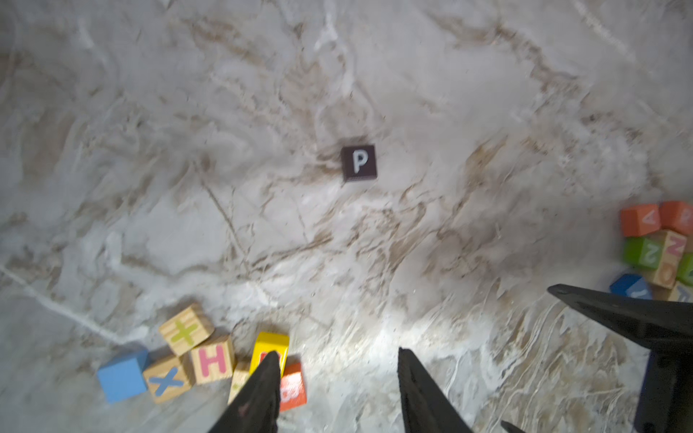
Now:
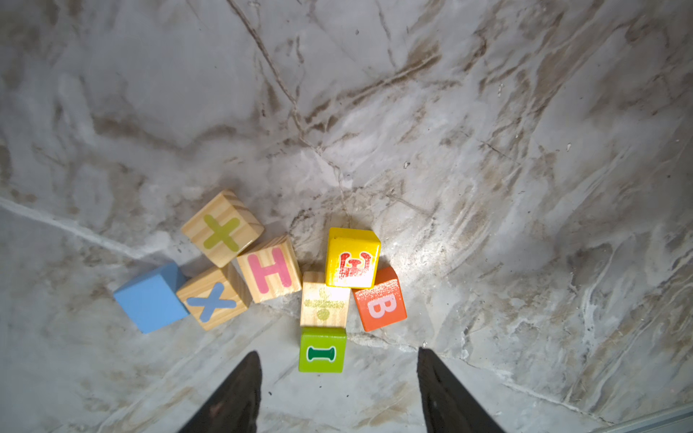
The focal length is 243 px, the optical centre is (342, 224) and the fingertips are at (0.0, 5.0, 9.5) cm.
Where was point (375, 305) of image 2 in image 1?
[284, 391]
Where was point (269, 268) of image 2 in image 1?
[212, 358]
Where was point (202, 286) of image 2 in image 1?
[162, 368]
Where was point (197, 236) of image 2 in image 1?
[168, 333]
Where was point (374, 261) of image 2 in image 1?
[283, 358]
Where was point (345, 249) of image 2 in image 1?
[264, 350]
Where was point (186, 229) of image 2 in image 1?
[161, 328]
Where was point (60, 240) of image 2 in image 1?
[71, 327]
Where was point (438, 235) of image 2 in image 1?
[334, 342]
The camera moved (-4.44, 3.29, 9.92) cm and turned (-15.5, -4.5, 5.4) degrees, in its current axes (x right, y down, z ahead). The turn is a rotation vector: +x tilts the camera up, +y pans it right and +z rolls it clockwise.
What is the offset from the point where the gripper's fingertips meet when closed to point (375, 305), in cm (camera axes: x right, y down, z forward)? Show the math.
Same point in image 1: (284, 391)
Lens distortion: small
With the camera's turn undone = (284, 391) rotated by (15.5, 4.5, -5.4) degrees = (321, 309)
Parallax in x = 321 − 375 = -54 px
Pixels from centre = 321 − 342 = -21 px
Depth = (focal length × move right − pixels from centre × move ahead) / parallax = (243 × (-4.44) − (-21) × 9.92) / (-54) = (-1078.92 − (-208.32)) / (-54) = -870.6 / (-54) = 16.1 cm
Right of the camera ≈ 2.2 cm
Down from the camera ≈ 5.0 cm
Offset = (right, down, depth) − fingertips = (2.2, 5.0, 16.1) − (0.0, 5.0, 9.5) = (2.2, 0.0, 6.6) cm
Would the fingertips close on that exact spot? no
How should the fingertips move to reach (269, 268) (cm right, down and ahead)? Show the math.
Same point in image 1: (212, 358)
Lens distortion: small, but non-square pixels can throw off triangulation
Depth ≈ 13.8 cm
Right of the camera ≈ -4.1 cm
Down from the camera ≈ 2.3 cm
Offset = (right, down, depth) − fingertips = (-4.1, 2.3, 13.8) − (0.0, 5.0, 9.5) = (-4.1, -2.7, 4.3) cm
Would the fingertips close on that exact spot? no
